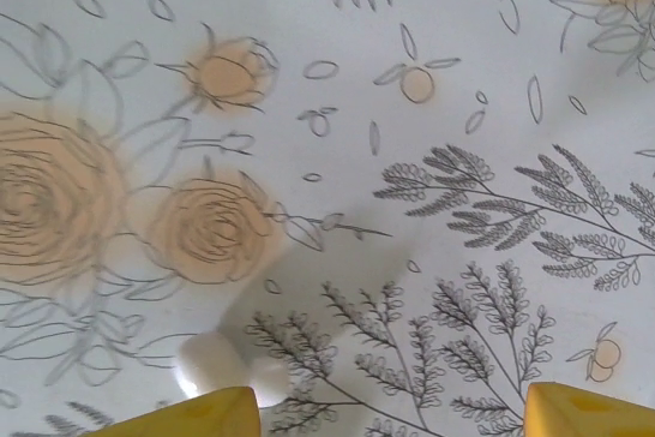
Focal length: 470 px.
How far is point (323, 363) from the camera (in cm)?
12.5
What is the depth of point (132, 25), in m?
0.110
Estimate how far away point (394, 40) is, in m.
0.123
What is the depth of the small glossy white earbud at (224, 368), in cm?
11.3
